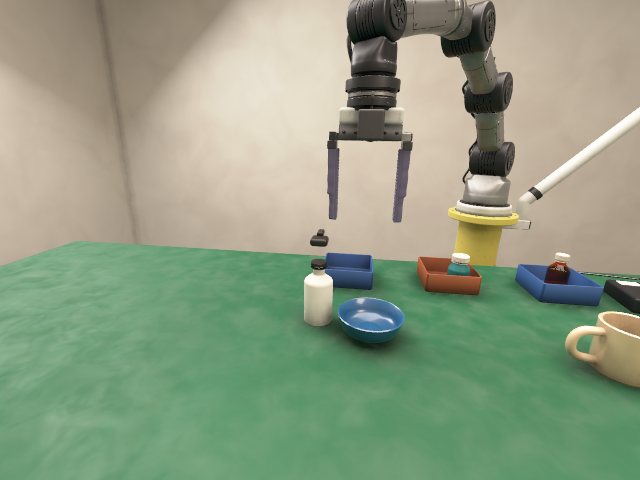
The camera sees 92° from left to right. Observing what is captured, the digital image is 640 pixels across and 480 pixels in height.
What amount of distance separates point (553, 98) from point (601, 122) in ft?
1.223

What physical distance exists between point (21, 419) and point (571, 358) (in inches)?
25.24

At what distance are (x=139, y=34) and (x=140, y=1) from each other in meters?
0.215

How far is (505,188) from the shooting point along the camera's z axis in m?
0.796

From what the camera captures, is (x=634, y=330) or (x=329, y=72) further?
(x=329, y=72)

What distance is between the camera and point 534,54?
6.785 ft

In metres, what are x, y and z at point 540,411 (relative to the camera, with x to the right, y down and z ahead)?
(0.234, 0.182, 0.328)

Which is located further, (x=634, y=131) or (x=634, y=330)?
(x=634, y=131)

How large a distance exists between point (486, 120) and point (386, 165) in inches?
67.08

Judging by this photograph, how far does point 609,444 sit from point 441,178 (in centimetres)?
227.5

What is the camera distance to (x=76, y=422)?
11.98 inches

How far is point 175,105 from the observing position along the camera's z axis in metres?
2.460

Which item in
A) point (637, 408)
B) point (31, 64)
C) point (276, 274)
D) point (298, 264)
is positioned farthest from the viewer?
point (31, 64)

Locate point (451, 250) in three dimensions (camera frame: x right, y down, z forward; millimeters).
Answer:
(1071, 86, 2517)

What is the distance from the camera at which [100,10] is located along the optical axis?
2327 millimetres

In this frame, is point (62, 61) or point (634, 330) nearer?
point (634, 330)

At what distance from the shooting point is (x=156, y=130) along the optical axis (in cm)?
253.7

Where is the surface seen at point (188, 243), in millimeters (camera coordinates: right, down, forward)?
(-1190, 32, 2798)

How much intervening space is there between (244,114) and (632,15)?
8.647ft

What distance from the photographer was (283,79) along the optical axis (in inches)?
90.78

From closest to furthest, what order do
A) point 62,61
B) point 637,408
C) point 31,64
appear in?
point 637,408 < point 31,64 < point 62,61

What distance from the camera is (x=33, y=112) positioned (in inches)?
74.65

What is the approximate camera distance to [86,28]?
2223mm
